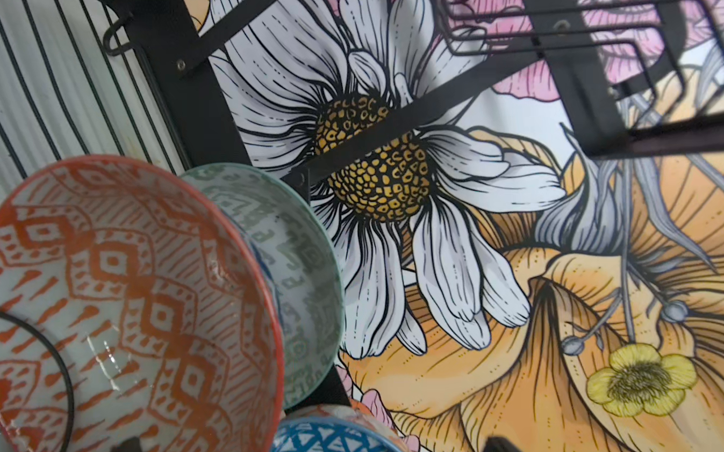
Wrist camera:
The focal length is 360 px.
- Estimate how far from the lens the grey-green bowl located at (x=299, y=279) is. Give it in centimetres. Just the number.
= 20.9
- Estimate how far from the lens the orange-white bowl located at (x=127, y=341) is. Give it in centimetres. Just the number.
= 14.7
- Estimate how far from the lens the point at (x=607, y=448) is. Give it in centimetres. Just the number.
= 30.7
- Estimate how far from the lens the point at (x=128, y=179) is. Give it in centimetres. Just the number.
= 10.7
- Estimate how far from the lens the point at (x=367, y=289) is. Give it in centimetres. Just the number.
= 31.8
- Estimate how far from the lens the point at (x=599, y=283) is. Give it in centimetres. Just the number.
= 28.3
